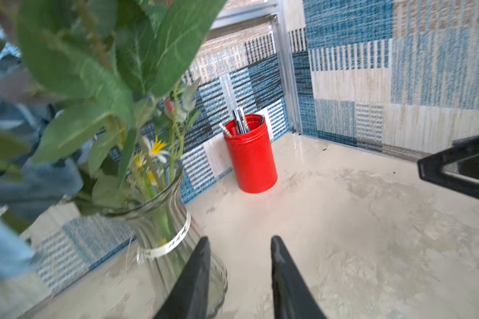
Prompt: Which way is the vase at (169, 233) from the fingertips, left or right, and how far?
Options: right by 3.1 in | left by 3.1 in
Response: left by 3.1 in

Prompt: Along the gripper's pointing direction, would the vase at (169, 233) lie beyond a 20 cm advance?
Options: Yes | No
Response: No

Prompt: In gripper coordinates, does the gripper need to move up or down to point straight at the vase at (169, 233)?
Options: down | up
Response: down

